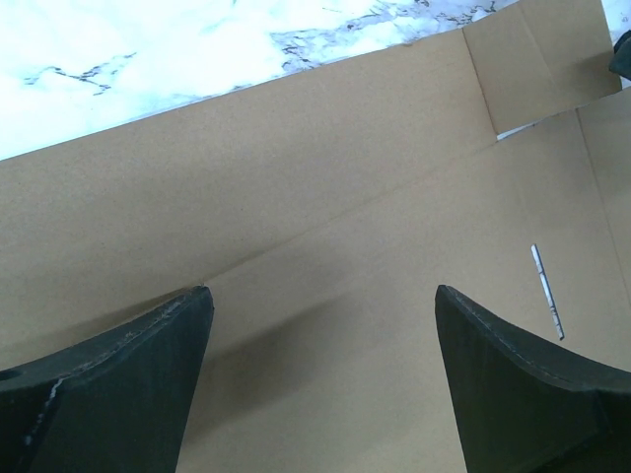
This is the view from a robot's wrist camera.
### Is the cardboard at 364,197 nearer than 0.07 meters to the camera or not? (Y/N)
N

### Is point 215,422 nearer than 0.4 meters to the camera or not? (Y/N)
Y

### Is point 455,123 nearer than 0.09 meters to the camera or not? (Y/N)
N

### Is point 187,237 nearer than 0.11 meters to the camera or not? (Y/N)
N

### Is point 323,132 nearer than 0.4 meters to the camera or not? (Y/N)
Y

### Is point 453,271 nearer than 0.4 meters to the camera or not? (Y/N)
Y

